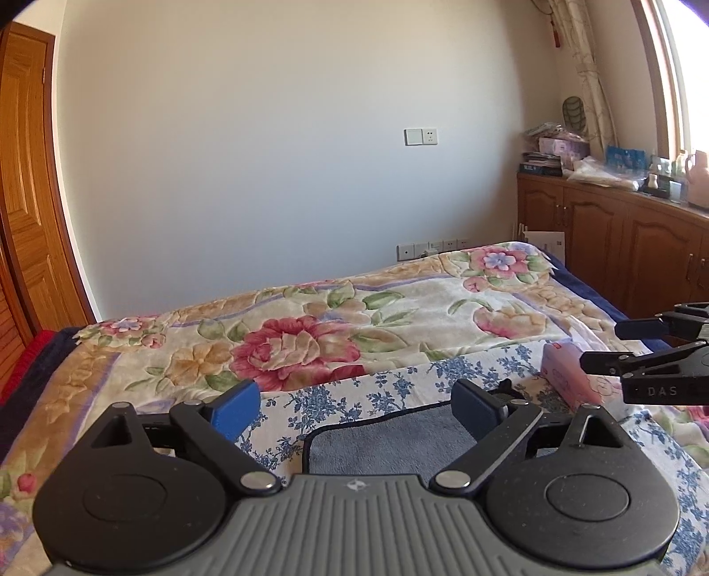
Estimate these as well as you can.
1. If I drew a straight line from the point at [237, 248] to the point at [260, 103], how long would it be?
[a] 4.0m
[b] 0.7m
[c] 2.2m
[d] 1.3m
b
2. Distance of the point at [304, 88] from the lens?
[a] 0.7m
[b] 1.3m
b
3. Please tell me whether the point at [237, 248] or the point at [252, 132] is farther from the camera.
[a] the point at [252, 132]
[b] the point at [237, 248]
b
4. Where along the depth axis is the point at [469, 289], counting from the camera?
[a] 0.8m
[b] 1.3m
a
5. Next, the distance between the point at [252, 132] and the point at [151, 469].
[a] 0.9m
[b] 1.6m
b
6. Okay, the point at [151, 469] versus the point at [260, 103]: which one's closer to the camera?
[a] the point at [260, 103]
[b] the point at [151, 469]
b
